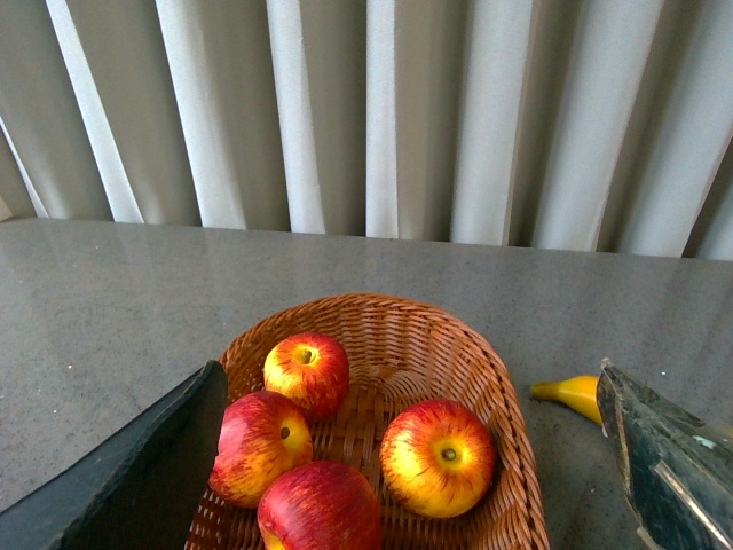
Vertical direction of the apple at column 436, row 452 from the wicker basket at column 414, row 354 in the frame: down
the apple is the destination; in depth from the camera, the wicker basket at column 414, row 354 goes closer
